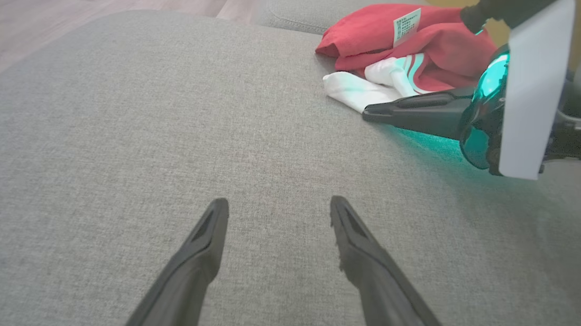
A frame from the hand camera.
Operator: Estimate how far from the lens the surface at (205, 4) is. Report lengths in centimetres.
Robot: Estimated at 153.0 cm.
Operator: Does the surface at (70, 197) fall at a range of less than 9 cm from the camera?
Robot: no
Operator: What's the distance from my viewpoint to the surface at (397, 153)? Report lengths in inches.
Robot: 8.3 in from the camera.
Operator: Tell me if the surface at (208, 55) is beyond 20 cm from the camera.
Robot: yes
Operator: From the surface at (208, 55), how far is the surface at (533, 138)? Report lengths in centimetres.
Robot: 27.1 cm or so.
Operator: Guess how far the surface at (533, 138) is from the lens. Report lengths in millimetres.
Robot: Somewhere near 135 mm.
